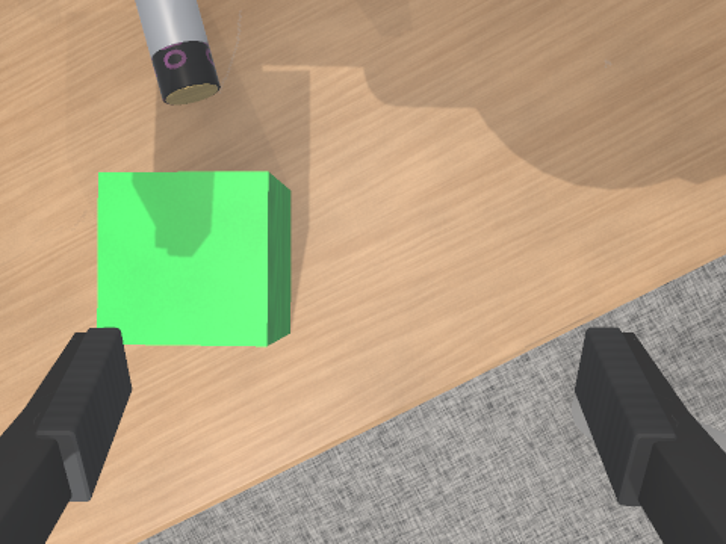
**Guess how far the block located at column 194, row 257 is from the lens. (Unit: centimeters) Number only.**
19.6

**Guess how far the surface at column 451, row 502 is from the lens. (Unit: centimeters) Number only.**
114.0

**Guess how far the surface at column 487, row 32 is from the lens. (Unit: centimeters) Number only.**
23.8

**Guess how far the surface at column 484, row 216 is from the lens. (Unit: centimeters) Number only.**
23.8

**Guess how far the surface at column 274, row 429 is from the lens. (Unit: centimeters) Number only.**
24.0

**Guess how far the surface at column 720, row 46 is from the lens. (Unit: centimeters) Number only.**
23.6

